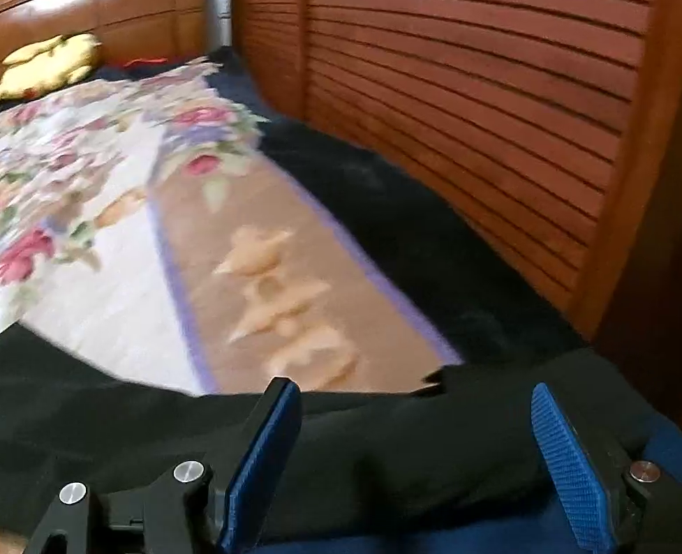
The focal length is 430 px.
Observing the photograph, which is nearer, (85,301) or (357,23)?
(85,301)

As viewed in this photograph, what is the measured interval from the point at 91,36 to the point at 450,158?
154.9 cm

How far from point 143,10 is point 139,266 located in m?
1.542

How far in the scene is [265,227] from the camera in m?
0.384

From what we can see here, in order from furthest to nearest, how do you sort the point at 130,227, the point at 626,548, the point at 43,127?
the point at 43,127 > the point at 130,227 > the point at 626,548

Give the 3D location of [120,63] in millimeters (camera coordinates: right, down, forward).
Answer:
(-866, -797, 1435)

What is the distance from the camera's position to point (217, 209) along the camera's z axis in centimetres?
41.9

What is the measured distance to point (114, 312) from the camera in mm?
340

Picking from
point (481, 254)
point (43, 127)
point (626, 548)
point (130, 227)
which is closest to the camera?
point (626, 548)

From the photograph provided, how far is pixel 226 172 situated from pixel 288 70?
605 millimetres

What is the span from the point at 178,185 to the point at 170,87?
356mm

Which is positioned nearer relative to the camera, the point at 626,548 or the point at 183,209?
the point at 626,548

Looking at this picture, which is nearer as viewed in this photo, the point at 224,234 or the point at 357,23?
the point at 224,234

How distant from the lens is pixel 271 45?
1.032 meters

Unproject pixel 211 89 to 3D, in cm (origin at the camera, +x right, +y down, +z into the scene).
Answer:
(-22.6, -31.1, 69.7)

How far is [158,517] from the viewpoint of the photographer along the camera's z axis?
0.067 meters

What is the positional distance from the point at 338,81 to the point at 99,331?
59.0 centimetres

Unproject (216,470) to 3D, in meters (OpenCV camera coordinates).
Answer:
(-0.026, 0.037, 0.081)

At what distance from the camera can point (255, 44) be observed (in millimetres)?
1141

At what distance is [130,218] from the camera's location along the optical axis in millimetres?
442

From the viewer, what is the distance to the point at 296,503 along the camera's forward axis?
16.6 centimetres

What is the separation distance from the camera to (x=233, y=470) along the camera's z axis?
80 mm

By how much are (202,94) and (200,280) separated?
1.426 feet
